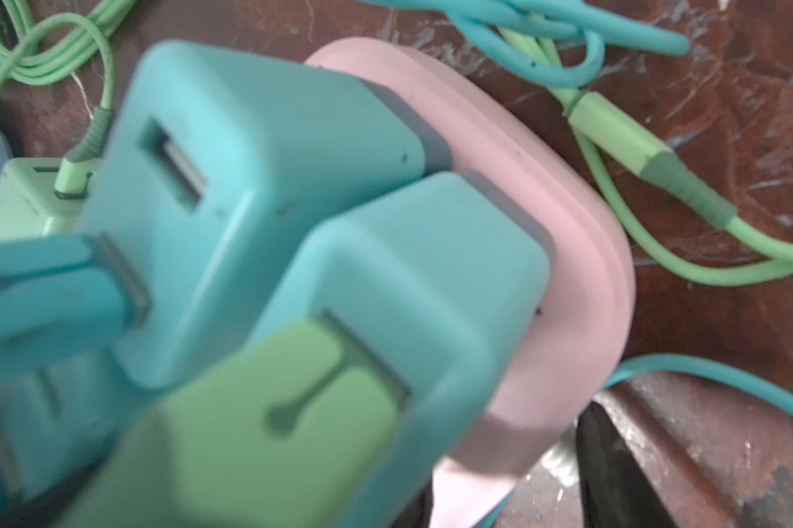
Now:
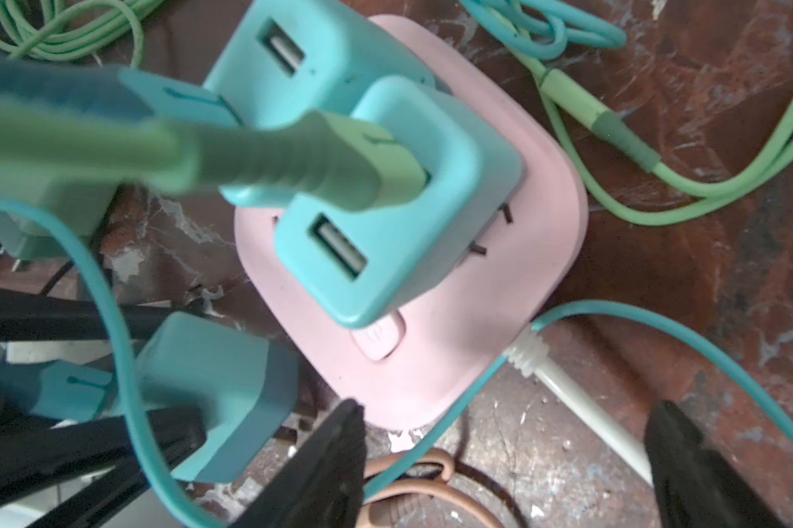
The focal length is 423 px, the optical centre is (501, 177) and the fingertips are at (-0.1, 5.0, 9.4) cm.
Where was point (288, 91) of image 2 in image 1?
[192, 242]
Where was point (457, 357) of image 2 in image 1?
[478, 472]
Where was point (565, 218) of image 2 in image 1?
[610, 317]
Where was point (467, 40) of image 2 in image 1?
[470, 48]
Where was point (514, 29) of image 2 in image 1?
[531, 46]
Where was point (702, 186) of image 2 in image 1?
out of view
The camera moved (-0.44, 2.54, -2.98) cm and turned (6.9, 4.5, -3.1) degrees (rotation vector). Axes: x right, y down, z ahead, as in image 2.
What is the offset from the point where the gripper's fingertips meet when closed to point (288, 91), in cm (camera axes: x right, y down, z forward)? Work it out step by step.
Same point in image 1: (192, 242)
Lens distortion: small
Corrected for the turn = (192, 242) rotated by (-6.9, -4.5, 3.1) degrees = (124, 282)
Shift in y = 282 − 91 = 191 px
Pixels from centre = 282 − 177 = 105 px
Depth = (focal length × move down − pixels from centre × move ahead) / shift = (423 × 2.54 − 105 × (-2.98)) / 191 = (1074.42 − (-312.9)) / 191 = 1387.32 / 191 = 7.3 cm
Right of the camera = (x − centre x) × depth / focal length = (288 − 501) × 7.3 / 423 = -3.7 cm
Down from the camera = (y − centre y) × depth / focal length = (91 − 177) × 7.3 / 423 = -1.5 cm
Offset = (right, down, depth) − fingertips = (-3.7, -1.5, 7.3) − (-0.1, 5.0, 9.4) = (-3.6, -6.5, -2.1) cm
If I closed now, would that point be between the fingertips? no
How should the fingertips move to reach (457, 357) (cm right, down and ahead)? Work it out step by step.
Same point in image 1: (478, 472)
Lens distortion: small
Corrected for the turn = (478, 472) rotated by (-6.9, -4.5, 3.1) degrees = (421, 556)
Shift in y = 556 − 357 = 199 px
Pixels from centre = 556 − 177 = 379 px
Depth = (focal length × move down − pixels from centre × move ahead) / shift = (423 × 2.54 − 379 × (-2.98)) / 199 = (1074.42 − (-1129.42)) / 199 = 2203.84 / 199 = 11.1 cm
Right of the camera ≈ -1.1 cm
Down from the camera ≈ 4.4 cm
Offset = (right, down, depth) − fingertips = (-1.1, 4.4, 11.1) − (-0.1, 5.0, 9.4) = (-1.0, -0.6, 1.7) cm
If I closed now, would that point be between the fingertips? no
